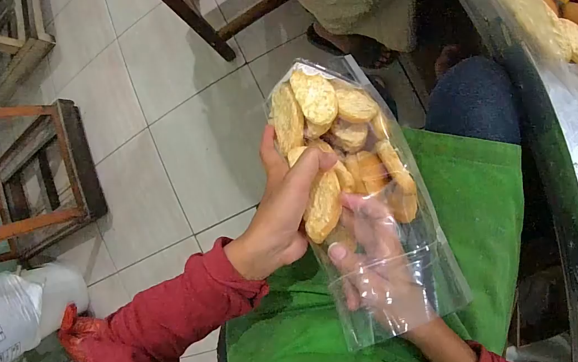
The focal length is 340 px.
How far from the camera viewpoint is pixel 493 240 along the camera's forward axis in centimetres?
29.8

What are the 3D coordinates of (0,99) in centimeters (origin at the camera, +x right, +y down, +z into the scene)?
(-138.3, -42.6, 117.8)

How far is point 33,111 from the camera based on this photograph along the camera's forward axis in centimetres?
102.1

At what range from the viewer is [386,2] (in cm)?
52.4

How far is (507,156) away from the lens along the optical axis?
0.934ft

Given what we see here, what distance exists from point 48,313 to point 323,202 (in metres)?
1.20

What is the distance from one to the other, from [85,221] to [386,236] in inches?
44.19

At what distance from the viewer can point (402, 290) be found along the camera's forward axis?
0.26 meters

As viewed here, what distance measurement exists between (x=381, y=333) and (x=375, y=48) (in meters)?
0.83

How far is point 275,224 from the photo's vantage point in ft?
0.90

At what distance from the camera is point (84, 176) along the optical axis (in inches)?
42.18

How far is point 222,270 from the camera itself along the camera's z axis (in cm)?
27.4

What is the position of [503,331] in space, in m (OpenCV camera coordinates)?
(0.261, 0.175, 0.324)

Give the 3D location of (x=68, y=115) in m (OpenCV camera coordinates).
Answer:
(-0.824, -0.261, 1.080)

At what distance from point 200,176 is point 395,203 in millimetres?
857

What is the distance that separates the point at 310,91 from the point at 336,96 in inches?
1.08

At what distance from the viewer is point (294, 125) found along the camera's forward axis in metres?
0.35
